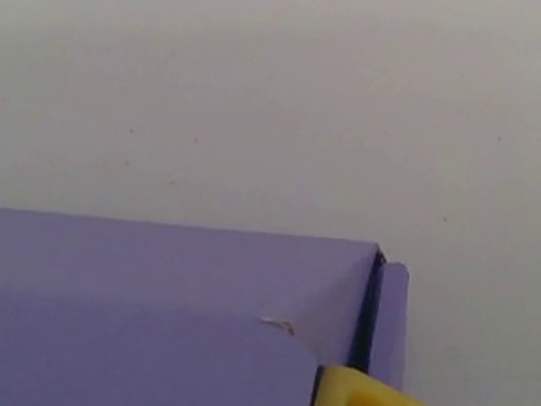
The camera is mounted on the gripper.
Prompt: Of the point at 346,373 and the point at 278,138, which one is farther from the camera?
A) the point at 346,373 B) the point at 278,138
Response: B)

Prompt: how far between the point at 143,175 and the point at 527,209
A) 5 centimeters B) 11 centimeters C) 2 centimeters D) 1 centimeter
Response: B)

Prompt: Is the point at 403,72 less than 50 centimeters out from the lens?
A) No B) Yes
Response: B)

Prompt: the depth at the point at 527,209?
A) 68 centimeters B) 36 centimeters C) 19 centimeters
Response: C)

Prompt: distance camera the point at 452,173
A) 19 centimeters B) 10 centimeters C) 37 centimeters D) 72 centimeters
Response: A)

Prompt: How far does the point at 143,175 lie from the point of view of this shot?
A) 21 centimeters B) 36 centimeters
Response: A)

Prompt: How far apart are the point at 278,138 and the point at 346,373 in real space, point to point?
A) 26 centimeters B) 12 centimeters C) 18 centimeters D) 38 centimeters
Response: B)

